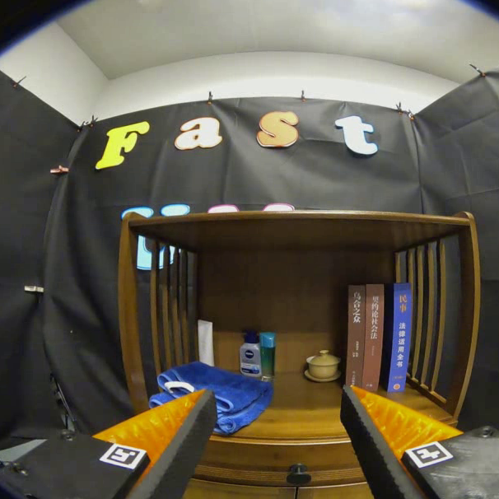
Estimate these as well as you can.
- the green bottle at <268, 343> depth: 62.0 centimeters
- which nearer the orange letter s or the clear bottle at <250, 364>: the clear bottle
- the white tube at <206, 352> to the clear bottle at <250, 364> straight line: 11.9 centimeters
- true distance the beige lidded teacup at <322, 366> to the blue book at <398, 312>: 22.9 centimeters
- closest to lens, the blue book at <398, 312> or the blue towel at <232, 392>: the blue towel
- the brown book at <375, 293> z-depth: 53.8 centimeters
